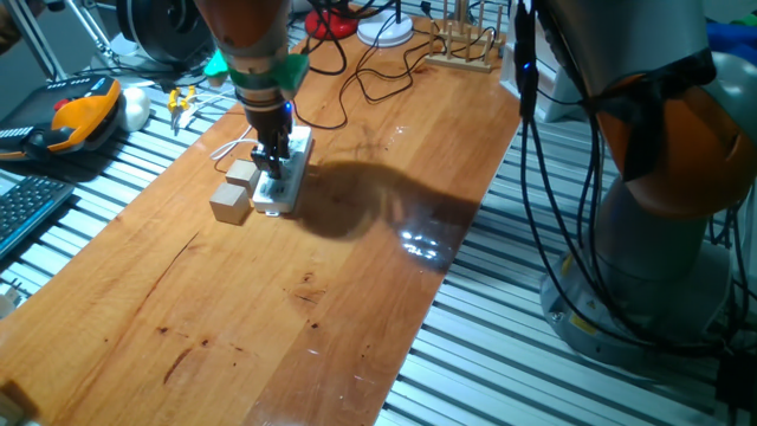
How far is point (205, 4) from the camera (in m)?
0.690
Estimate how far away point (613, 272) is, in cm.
67.5
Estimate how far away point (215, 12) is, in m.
0.694
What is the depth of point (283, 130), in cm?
94.5
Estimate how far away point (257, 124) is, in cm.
87.8
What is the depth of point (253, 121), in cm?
87.4
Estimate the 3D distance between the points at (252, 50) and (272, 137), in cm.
19.0
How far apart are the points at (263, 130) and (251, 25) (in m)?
0.209
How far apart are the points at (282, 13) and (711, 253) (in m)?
0.623
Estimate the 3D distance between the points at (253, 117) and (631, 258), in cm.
58.4
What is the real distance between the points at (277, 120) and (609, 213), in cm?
51.4
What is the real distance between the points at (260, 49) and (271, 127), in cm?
15.7
